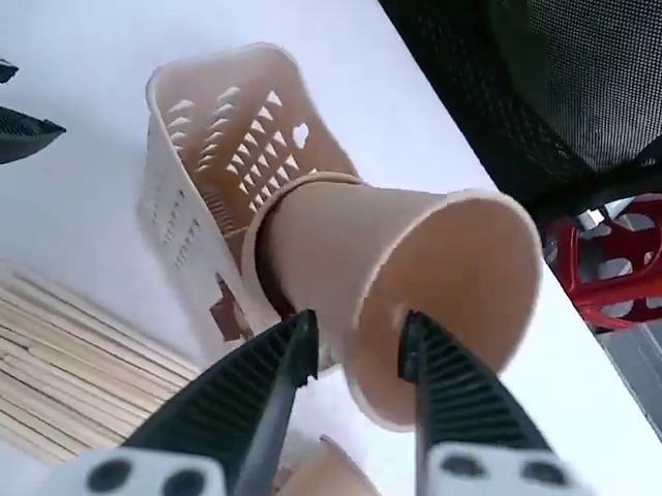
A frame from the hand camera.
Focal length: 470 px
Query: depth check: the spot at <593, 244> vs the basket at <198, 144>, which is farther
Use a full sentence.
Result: As for the spot at <593, 244> and the basket at <198, 144>, the farther away is the spot at <593, 244>.
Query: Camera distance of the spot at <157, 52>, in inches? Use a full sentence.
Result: Measured from the camera, the spot at <157, 52> is 14 in away.
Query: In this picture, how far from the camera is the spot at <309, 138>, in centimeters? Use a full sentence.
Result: Measured from the camera, the spot at <309, 138> is 26 cm away.
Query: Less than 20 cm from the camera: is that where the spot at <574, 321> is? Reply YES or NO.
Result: NO
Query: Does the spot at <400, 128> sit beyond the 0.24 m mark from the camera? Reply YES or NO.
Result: YES
